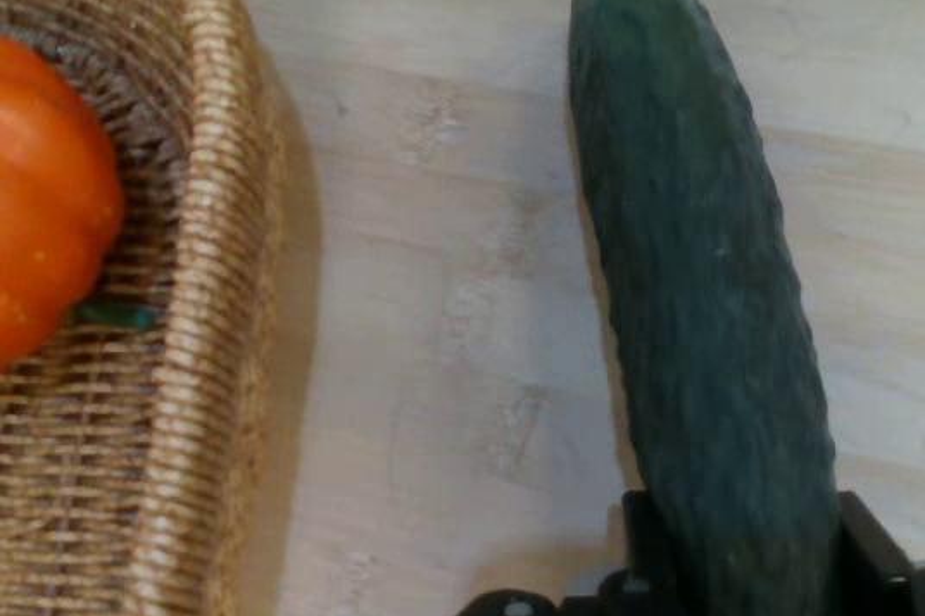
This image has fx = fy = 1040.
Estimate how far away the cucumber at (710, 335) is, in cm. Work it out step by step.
Physical span: about 3.2 cm
Opposite edges: (617, 354), (805, 317)
Span in the image = sqrt((805 - 617)^2 + (354 - 317)^2) = 192 px
Distance = focal length * physical span / span in the image = 1040 * 3.2 / 192 = 17.3 cm
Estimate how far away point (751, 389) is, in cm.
16.3
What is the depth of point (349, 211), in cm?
26.9
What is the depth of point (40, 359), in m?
0.27
